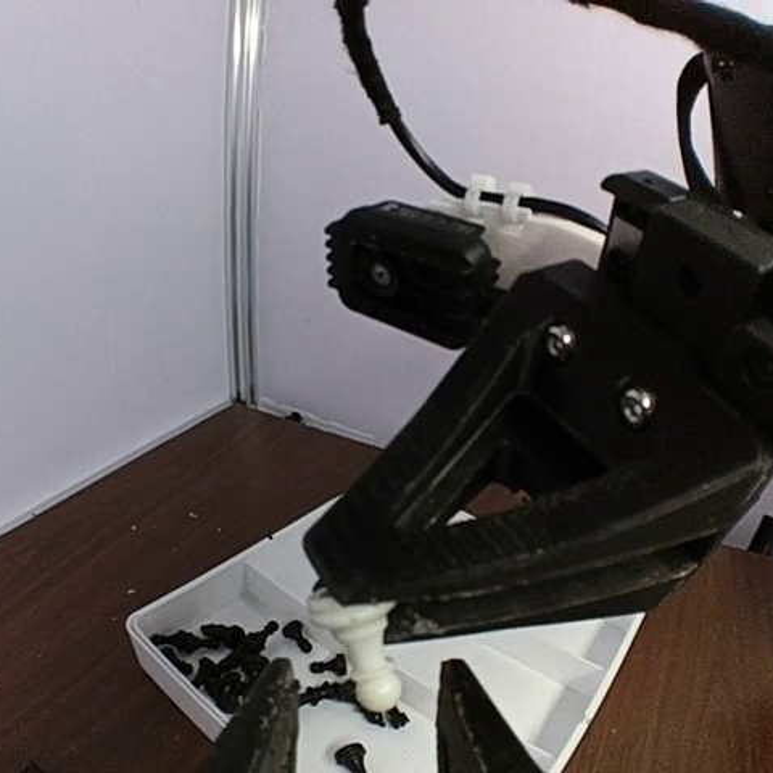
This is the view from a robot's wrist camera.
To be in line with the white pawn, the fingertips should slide 0.2 cm left.
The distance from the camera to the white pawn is 8.3 cm.
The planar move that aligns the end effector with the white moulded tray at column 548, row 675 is 12.6 cm right and 22.4 cm down.
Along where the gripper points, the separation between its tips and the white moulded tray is 16.3 cm.
